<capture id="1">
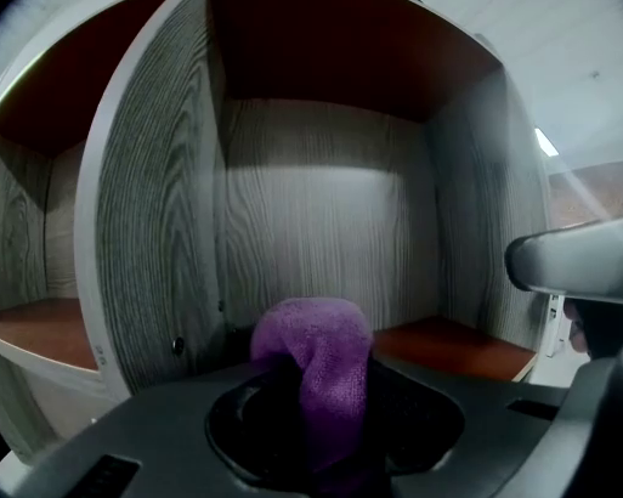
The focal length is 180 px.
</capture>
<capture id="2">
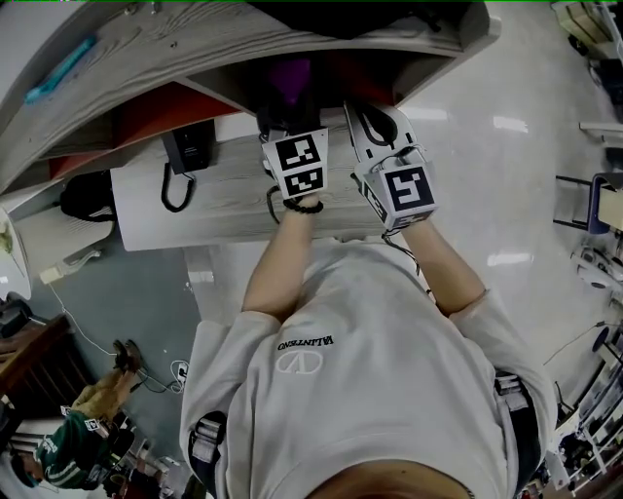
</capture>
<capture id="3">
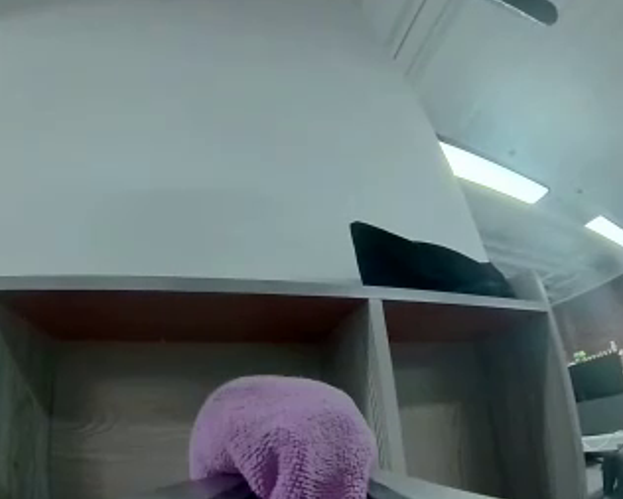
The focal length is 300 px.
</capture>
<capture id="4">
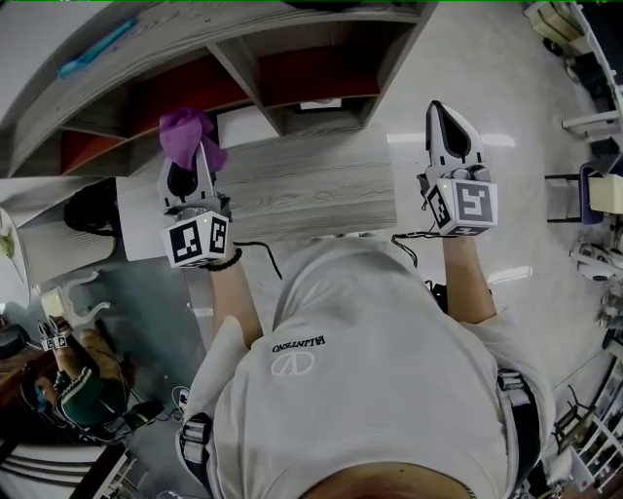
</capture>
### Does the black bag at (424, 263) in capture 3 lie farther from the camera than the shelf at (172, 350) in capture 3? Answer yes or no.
yes

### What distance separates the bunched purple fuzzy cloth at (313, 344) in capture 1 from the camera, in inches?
3.2 in

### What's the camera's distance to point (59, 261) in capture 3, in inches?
11.8 in

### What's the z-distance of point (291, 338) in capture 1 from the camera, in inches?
3.4 in

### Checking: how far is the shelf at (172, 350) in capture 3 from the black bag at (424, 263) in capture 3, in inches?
12.1 in

